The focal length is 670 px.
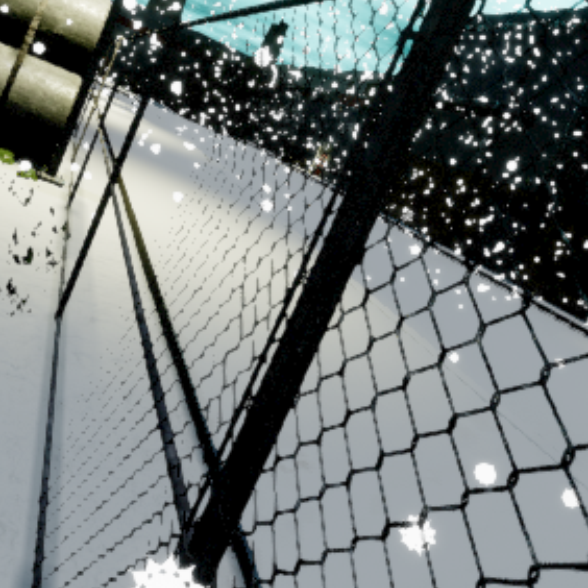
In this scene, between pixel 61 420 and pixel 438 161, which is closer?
pixel 61 420

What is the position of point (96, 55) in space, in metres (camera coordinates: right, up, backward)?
(-3.63, 4.41, -11.62)

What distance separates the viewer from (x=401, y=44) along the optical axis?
1.54 meters

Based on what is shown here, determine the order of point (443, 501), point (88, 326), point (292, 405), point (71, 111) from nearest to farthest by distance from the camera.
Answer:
1. point (292, 405)
2. point (443, 501)
3. point (88, 326)
4. point (71, 111)

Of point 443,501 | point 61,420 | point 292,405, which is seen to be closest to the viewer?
point 292,405

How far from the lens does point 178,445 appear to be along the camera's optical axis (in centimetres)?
528

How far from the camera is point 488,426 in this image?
29.4ft

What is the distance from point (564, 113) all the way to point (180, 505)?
40.1 m

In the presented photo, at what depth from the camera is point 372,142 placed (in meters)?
1.53

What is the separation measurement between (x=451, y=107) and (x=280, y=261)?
35.4 meters

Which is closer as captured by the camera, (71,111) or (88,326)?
(88,326)

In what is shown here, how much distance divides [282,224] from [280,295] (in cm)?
861

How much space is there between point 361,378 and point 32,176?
7.15m

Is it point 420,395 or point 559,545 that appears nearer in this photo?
point 559,545

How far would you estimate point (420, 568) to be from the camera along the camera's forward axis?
4899 mm

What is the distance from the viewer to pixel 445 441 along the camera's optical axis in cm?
765

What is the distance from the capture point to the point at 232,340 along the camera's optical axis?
7.66 m

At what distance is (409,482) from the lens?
6175 millimetres

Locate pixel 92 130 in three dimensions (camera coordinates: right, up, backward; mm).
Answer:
(-7412, 6074, -23560)

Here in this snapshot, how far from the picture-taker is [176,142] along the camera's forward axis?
31361mm

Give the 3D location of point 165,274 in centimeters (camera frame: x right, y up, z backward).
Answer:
(-176, 31, -903)

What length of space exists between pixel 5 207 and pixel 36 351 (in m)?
4.48

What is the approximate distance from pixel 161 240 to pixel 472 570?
7.15 meters
